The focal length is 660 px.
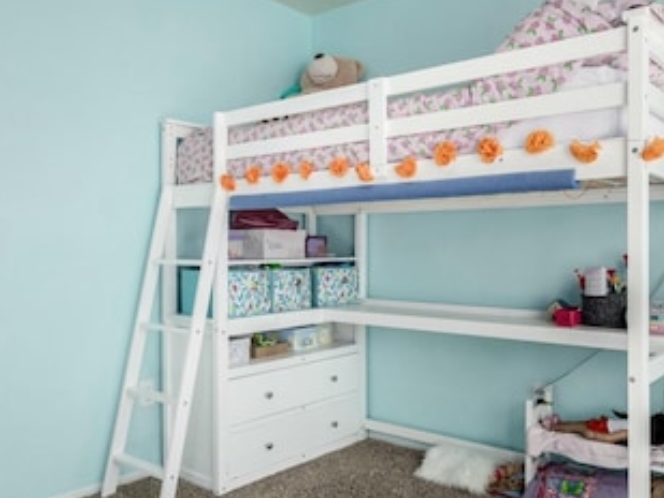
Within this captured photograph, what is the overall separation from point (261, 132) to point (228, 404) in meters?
1.17

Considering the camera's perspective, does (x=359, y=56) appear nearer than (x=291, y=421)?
No

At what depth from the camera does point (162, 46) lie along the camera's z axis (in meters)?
3.09

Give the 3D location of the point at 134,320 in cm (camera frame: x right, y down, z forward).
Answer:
(-91, 33, 297)

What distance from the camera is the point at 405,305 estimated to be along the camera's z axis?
343cm

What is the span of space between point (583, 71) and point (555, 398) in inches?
65.4

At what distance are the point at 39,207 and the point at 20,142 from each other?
263 millimetres

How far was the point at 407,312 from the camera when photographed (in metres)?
3.23

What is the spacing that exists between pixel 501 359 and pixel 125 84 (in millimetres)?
2167

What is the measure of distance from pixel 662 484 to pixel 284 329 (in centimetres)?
173

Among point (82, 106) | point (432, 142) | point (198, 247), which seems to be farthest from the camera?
point (198, 247)

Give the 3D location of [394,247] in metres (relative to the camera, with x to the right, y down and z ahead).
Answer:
(0.32, 0.00, 3.59)

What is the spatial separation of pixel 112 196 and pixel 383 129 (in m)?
1.29

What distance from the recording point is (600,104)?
1.88m

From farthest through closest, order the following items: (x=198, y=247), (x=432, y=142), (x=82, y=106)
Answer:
(x=198, y=247) → (x=82, y=106) → (x=432, y=142)

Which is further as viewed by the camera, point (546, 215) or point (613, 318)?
point (546, 215)

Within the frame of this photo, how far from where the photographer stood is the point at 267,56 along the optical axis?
12.1 feet

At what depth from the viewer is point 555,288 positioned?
306 centimetres

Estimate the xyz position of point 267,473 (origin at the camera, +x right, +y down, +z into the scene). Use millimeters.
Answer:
(-303, 1034, 3023)

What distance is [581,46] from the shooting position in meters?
1.92

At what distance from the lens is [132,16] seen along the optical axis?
2.96 m

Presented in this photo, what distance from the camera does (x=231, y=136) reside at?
2.82 metres

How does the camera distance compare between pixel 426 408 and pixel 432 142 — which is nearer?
pixel 432 142
